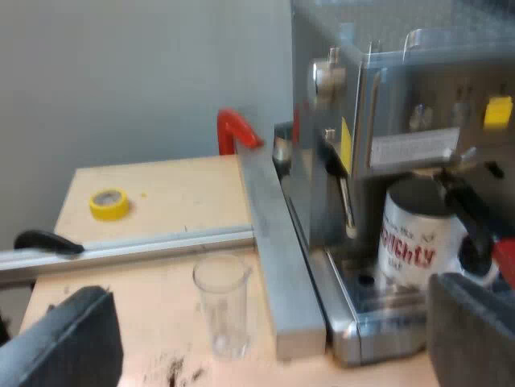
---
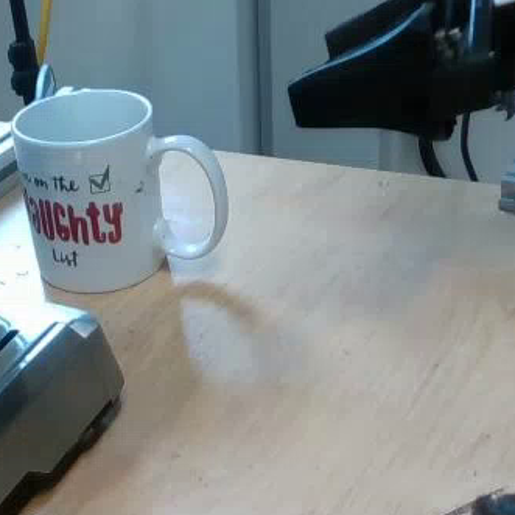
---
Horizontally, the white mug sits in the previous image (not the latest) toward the right.
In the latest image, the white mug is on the left.
